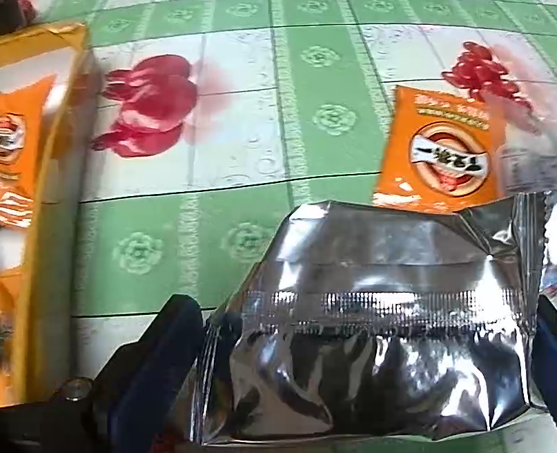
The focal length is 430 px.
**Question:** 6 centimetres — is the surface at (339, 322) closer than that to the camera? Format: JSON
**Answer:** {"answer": false}

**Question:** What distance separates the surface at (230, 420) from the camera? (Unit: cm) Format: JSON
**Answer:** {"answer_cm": 9.8}

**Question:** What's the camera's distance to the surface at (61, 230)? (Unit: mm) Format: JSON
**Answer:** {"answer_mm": 160}

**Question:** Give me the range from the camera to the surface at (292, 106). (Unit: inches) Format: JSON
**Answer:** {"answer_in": 8.9}

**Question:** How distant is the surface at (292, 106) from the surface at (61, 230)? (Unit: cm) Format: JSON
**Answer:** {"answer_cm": 13.6}

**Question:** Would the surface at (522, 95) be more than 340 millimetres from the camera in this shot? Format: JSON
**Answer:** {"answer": false}

